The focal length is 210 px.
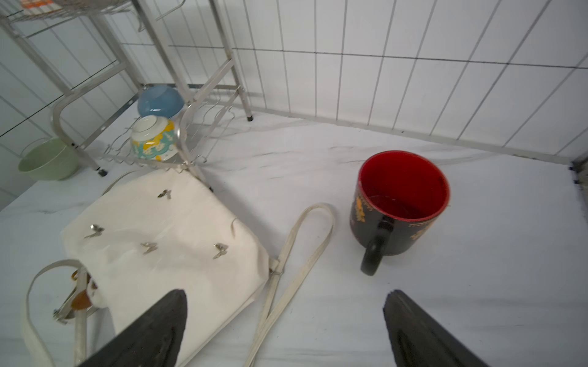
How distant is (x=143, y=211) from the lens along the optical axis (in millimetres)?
379

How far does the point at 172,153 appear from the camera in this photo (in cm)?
43.9

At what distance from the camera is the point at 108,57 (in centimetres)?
68.0

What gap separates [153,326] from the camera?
0.071 metres

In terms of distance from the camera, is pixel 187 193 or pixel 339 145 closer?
pixel 187 193

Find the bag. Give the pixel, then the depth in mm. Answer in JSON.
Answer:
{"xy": [165, 241], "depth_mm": 341}

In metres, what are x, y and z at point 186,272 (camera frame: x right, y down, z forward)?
(-0.143, 0.119, 0.295)

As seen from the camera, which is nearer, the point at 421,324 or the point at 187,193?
the point at 421,324

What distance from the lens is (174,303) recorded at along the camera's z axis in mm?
83

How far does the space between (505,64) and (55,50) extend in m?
1.016

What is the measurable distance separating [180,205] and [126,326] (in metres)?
0.175

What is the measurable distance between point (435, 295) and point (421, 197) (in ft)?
0.414

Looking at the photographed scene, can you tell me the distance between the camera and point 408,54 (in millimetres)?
357

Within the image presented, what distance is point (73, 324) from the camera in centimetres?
32.7

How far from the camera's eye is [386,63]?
383 mm

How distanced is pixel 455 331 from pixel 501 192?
24.2cm

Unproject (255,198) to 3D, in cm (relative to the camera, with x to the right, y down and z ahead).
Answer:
(-6.2, 2.8, 41.5)

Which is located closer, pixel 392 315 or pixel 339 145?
pixel 392 315
